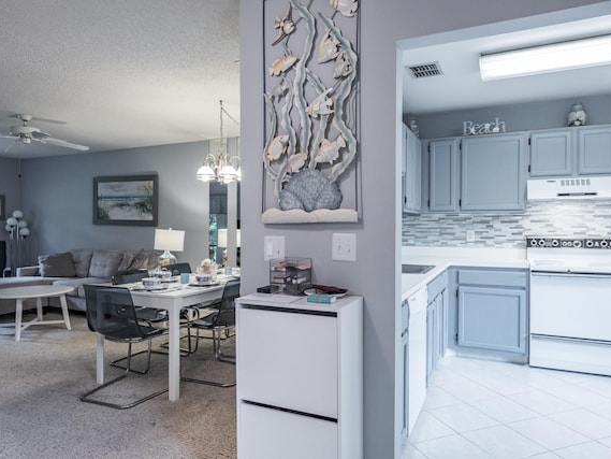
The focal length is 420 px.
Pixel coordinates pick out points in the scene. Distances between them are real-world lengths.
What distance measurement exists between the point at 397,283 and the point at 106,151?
6192mm

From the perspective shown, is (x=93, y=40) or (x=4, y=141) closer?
(x=93, y=40)

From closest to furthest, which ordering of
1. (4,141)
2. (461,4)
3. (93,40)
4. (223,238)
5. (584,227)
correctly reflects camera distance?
(461,4) < (93,40) < (584,227) < (223,238) < (4,141)

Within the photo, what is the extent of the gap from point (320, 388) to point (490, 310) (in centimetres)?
270

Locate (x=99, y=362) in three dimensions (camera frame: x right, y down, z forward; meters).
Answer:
(-1.56, 1.01, 3.15)

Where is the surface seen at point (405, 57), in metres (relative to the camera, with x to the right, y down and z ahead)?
(0.72, -1.23, 2.97)

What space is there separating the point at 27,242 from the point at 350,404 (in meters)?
7.85

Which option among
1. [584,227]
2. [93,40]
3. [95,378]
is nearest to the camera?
[93,40]

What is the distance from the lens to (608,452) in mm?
2267

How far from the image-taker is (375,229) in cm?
176

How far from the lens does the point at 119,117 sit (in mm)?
4551

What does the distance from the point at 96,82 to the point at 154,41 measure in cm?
107

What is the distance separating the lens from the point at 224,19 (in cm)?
238

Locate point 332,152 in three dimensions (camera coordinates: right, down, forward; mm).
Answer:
(117, -335, 1801)

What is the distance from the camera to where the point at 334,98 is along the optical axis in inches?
70.9

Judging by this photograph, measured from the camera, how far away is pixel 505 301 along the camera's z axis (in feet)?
12.2

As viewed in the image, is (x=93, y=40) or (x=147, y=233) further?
(x=147, y=233)

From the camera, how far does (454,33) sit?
64.3 inches

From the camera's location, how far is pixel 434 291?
302cm

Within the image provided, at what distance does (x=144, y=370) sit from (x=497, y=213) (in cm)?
363

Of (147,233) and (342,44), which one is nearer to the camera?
(342,44)

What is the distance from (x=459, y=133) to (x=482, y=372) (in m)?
2.38

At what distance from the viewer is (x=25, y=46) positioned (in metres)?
2.72
